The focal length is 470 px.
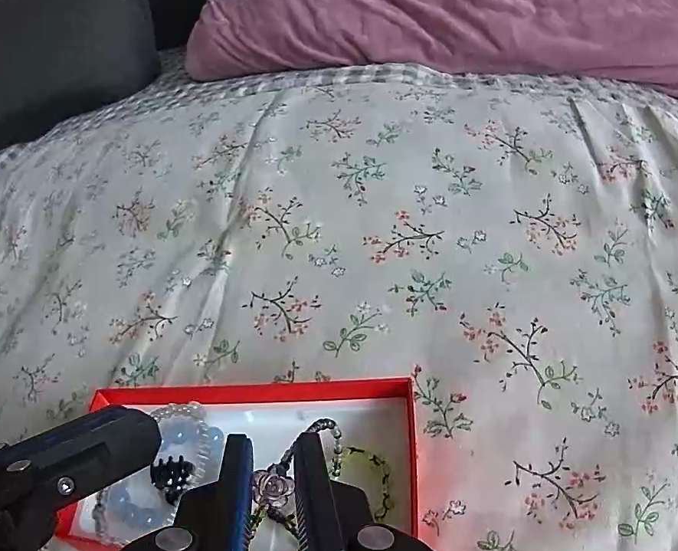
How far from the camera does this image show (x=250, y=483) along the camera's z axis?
95 millimetres

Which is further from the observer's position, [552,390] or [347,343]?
[347,343]

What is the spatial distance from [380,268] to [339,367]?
0.085 metres

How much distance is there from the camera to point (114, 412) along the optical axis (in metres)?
0.132

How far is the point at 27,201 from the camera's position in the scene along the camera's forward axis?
0.527 metres

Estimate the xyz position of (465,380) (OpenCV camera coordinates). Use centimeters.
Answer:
(7.7, 6.1, 27.2)

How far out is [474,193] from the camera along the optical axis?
1.208 ft

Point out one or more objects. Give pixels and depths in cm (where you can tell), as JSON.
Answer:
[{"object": "pale blue bead bracelet", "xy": [128, 506]}, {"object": "red box", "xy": [250, 395], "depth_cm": 23.5}, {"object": "purple flower charm", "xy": [275, 490]}]

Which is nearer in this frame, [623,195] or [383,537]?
[383,537]

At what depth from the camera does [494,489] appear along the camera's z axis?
22.2 centimetres

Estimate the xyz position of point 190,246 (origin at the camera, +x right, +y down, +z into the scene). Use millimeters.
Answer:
(-129, -27, 398)

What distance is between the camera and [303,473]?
98 millimetres

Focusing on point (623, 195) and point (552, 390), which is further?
point (623, 195)

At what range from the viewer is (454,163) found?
383 mm

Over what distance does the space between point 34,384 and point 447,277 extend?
32.7 cm

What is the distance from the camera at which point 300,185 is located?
1.309 ft

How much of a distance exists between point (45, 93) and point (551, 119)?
79.4cm

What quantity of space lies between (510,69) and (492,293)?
36.1 centimetres
